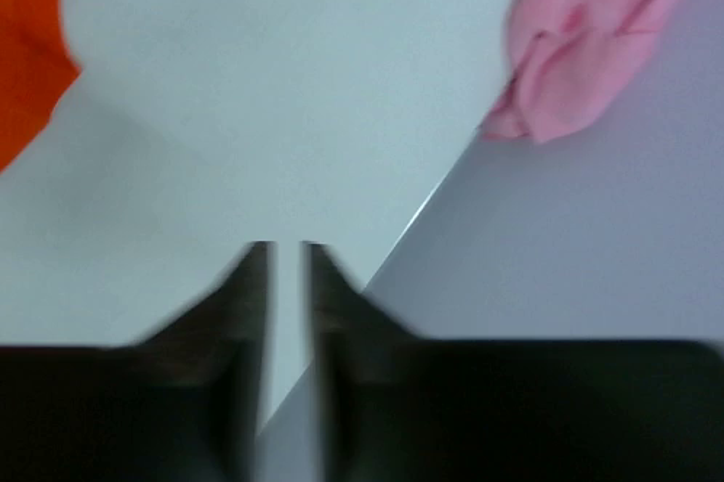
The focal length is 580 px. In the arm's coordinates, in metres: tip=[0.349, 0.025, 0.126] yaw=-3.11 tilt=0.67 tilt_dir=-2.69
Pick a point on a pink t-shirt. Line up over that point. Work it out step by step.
Pink t-shirt: at (582, 32)
Going straight down, the gripper lands at: (106, 83)
Gap right in the picture ≈ 0.309 m
Gap up in the picture ≈ -0.038 m (as if seen from straight overhead; perspective puts the point's pixel above the landing spot)
Picture right, in the arm's axes = (cos(yaw), sin(yaw)) = (cos(-3.11), sin(-3.11)) = (-1.000, -0.032)
Picture up, in the arm's axes = (-sin(yaw), cos(yaw)) = (0.032, -1.000)
Move = gap right · picture right + gap up · picture up = 0.309 · (-1.000, -0.032) + (-0.038) · (0.032, -1.000) = (-0.310, 0.028) m
New position = tip + move = (0.349, 0.025) + (-0.310, 0.028) = (0.039, 0.053) m
Distance to move = √((-0.310)² + 0.028²) = 0.311 m
Lined up already (within 0.02 m)? 0.311 ≥ 0.02, so no
